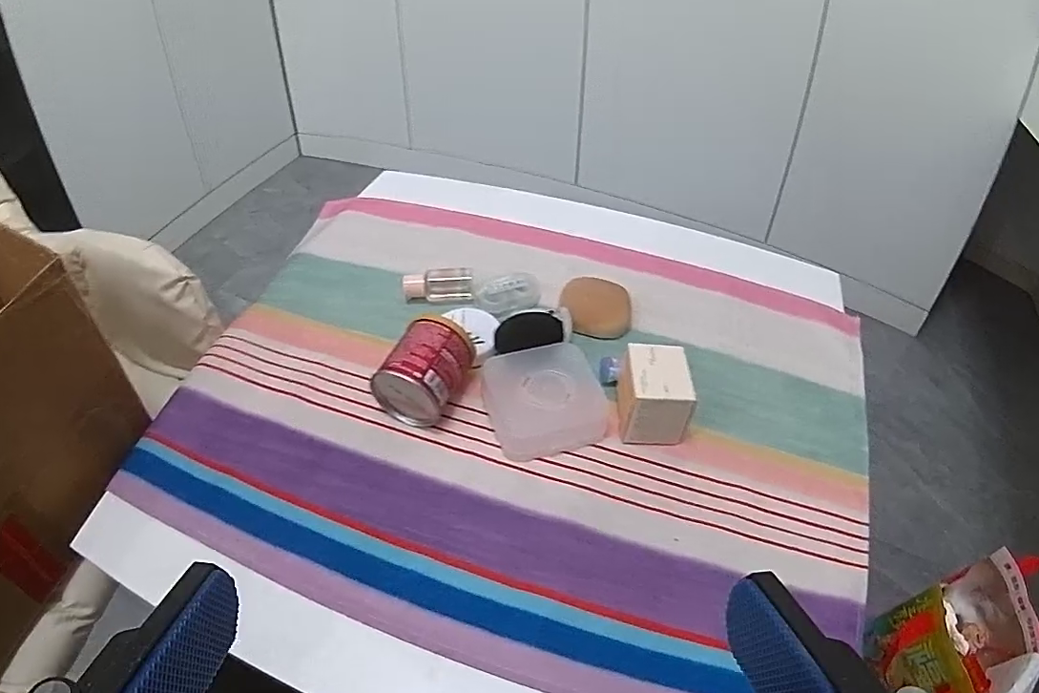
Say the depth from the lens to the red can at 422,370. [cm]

39.7 centimetres from the camera.

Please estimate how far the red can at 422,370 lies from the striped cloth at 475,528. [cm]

Looks like 11.1 centimetres.

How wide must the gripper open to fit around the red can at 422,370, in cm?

Close to 5.8 centimetres.

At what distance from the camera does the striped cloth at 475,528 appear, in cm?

37.8 centimetres from the camera.

